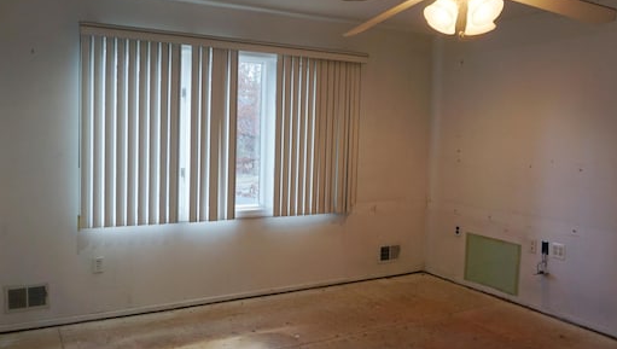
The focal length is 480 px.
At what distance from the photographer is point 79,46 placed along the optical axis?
3384 mm

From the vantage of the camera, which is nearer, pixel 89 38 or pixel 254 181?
pixel 89 38

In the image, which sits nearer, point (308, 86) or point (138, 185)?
point (138, 185)

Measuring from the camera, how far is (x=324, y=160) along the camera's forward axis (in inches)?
173

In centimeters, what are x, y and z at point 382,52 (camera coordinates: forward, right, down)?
(471, 71, -119)

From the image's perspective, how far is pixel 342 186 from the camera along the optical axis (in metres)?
4.51

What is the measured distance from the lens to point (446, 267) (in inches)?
196

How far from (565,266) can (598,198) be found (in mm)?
613

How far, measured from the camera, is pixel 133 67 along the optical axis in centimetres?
348

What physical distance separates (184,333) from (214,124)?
1.58 meters

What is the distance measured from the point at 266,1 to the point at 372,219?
7.53ft

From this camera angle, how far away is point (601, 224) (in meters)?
3.72

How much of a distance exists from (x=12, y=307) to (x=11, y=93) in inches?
58.7

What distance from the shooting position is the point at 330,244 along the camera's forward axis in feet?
15.1

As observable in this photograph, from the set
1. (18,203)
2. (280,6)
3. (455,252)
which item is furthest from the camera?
(455,252)

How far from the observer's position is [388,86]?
4779 millimetres

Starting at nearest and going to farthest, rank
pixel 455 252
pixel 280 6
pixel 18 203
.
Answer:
pixel 18 203 → pixel 280 6 → pixel 455 252

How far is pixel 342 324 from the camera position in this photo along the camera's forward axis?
12.3 ft

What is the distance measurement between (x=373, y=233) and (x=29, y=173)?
3078 millimetres

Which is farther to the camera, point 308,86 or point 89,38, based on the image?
point 308,86

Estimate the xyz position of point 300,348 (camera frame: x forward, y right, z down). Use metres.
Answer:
(3.28, -0.06, 1.17)

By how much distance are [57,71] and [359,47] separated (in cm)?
260

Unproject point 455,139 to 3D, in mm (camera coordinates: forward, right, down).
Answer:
(4844, 1457, -349)
